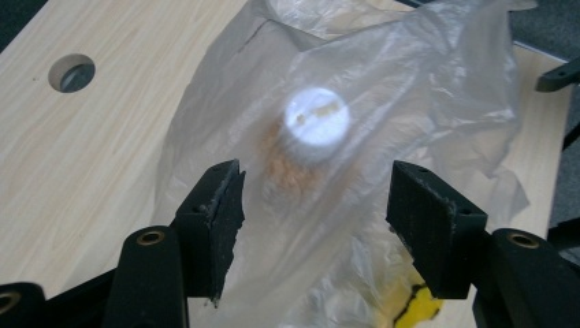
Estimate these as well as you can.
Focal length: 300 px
When you look at this photo, can you tell me which of the two, the point at [34, 34] or the point at [443, 198], is positioned farther away from the camera that took it? point at [34, 34]
Quick one: the point at [370, 15] nearer the lens than the point at [54, 226]? Write 1 for yes and 0 for no. 0
Tell me the distance from the viewpoint to the point at [211, 37]. (Unit: centimeters) 34.3
Quick one: depth of the point at [538, 152]? (Unit: centimeters) 31.0
Please report the distance between the lens and the point at [59, 84]. (Unit: centimeters) 32.3
